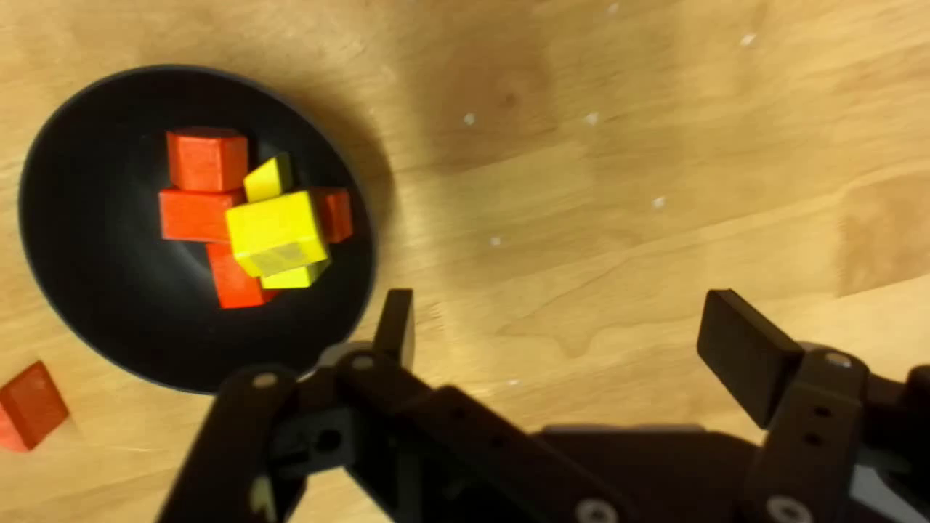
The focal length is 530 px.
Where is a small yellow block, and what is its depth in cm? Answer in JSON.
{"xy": [269, 180], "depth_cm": 28.6}
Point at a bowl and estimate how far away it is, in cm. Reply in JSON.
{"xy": [124, 280], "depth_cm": 30.6}
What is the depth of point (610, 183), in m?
0.330
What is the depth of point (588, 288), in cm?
35.6
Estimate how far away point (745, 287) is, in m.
0.362
